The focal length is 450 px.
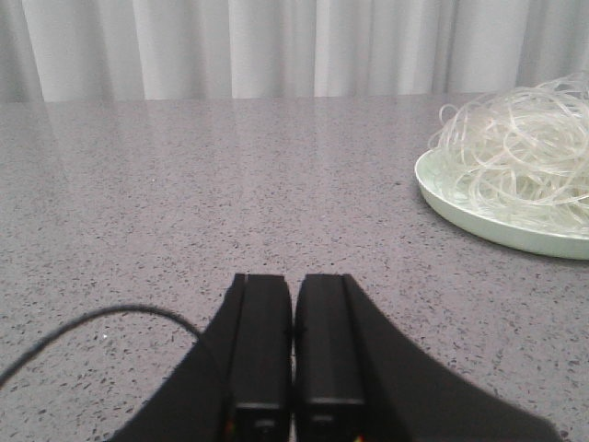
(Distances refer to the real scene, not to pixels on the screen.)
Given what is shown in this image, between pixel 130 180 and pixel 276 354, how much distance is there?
1.126 feet

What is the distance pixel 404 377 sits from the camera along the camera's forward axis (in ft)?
0.241

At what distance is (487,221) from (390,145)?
8.39 inches

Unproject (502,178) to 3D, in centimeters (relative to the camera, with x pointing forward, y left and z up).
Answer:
(28.7, -13.1, 1.5)

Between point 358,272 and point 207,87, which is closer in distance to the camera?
point 358,272

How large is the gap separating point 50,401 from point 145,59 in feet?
1.857

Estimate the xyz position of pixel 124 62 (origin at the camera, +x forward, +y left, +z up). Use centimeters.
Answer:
(68.1, 25.3, 20.9)

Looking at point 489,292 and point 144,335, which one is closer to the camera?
point 144,335

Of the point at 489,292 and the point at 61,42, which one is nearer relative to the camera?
the point at 489,292

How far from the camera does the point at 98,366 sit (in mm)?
204

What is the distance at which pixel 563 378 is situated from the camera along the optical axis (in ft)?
0.632

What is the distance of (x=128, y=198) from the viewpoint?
36.5 cm

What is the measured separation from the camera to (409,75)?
683mm

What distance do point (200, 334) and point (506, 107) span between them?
285 mm

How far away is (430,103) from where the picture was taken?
63.3 cm

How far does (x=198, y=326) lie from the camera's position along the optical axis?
227 millimetres

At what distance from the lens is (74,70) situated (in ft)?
2.220
